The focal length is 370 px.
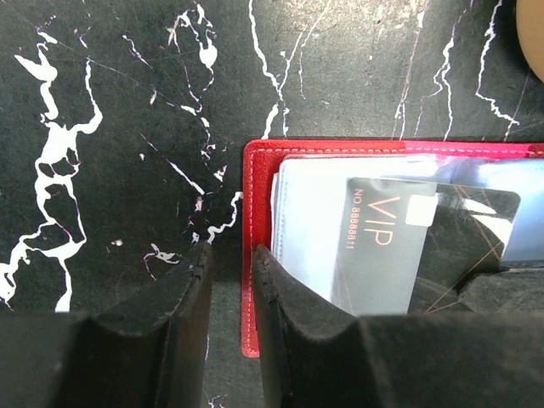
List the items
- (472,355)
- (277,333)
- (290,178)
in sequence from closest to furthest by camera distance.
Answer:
(472,355)
(277,333)
(290,178)

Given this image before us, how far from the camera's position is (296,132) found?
134 millimetres

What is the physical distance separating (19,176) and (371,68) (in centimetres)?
13.4

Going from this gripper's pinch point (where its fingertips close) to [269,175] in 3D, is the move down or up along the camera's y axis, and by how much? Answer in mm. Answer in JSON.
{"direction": "up", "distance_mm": 30}

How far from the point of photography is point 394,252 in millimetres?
144

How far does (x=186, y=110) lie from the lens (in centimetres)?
12.7

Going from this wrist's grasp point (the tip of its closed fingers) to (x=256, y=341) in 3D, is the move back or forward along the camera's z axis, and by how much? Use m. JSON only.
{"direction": "forward", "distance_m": 0.025}

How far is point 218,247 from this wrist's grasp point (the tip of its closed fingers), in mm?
6

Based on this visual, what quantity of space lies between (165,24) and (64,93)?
0.139ft

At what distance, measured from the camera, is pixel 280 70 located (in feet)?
0.408

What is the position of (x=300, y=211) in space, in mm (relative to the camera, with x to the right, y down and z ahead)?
(11, 3, 142)

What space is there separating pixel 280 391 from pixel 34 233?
0.125 metres

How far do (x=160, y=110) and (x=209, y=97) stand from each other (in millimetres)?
18

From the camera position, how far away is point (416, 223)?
14.1cm

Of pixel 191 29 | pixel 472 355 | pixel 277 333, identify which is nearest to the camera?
pixel 472 355

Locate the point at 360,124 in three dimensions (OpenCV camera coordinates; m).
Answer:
(0.031, -0.028, 0.135)

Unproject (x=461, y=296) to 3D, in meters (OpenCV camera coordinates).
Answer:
(0.070, 0.034, 0.142)

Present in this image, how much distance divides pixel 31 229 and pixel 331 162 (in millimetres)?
122

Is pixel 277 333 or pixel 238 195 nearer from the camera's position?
pixel 277 333

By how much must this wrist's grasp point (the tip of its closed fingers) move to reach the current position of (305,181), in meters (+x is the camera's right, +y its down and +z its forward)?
(0.029, -0.027, -0.011)

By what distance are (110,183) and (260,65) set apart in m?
0.070

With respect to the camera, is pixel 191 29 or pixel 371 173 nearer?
pixel 191 29

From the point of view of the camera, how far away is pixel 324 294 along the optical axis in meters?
0.155

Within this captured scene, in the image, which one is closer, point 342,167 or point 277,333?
point 277,333

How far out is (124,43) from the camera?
11.6 cm

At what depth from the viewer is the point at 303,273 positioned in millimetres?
152

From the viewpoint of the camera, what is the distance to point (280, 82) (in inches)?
4.96
